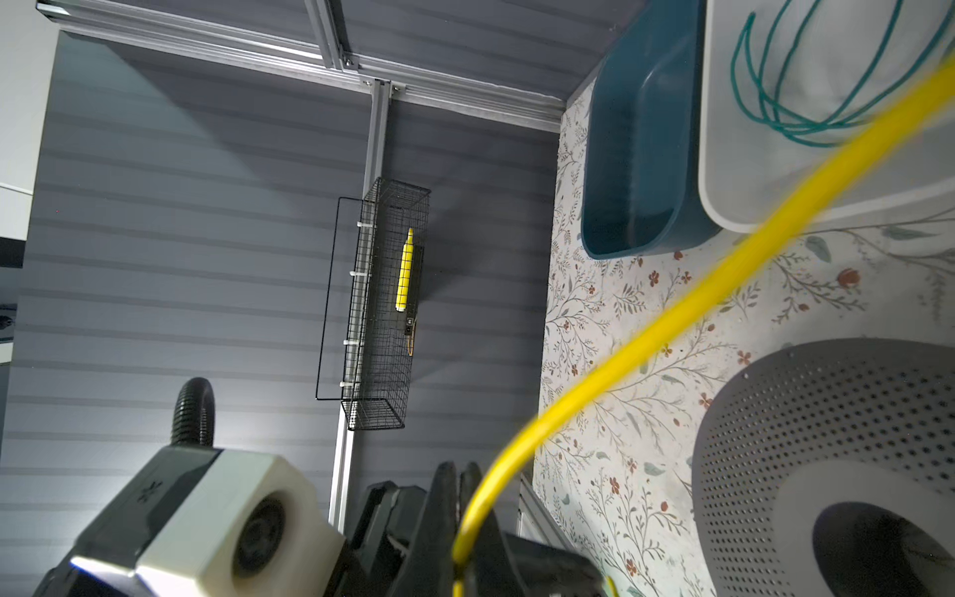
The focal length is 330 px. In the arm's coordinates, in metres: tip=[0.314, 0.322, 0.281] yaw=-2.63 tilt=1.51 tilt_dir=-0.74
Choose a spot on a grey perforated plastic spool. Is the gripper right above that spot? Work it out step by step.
Grey perforated plastic spool: pixel (857, 401)
Where the gripper would land: right of the image
Offset right in the image: about -0.006 m
Offset up in the image: about 0.047 m
Image right, in the arm's axes = (cos(yaw), sin(yaw)) = (cos(-2.63), sin(-2.63)) = (-0.872, -0.490)
Image up, in the arm's axes = (-sin(yaw), cos(yaw)) = (0.490, -0.872)
Move = offset right * image right + offset up * image up = -0.006 * (-0.872, -0.490) + 0.047 * (0.490, -0.872) = (0.028, -0.038) m
Target = tip + move = (0.314, 0.322) + (0.028, -0.038) = (0.342, 0.284) m
Distance to move = sqrt(0.028^2 + (-0.038)^2) = 0.047 m
Lined up (within 0.02 m)? 0.047 >= 0.02, so no
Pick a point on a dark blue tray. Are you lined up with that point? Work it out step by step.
Dark blue tray: pixel (641, 212)
Where the gripper would land: right of the image
Offset right in the image: about -0.078 m
Offset up in the image: about 0.327 m
Image right, in the arm's axes = (cos(yaw), sin(yaw)) = (cos(-2.63), sin(-2.63)) = (-0.872, -0.490)
Image up, in the arm's axes = (-sin(yaw), cos(yaw)) = (0.490, -0.872)
Move = offset right * image right + offset up * image up = -0.078 * (-0.872, -0.490) + 0.327 * (0.490, -0.872) = (0.228, -0.247) m
Target = tip + move = (0.314, 0.322) + (0.228, -0.247) = (0.542, 0.075) m
Distance to move = sqrt(0.228^2 + (-0.247)^2) = 0.336 m
Lined up (within 0.02 m)? 0.336 >= 0.02, so no
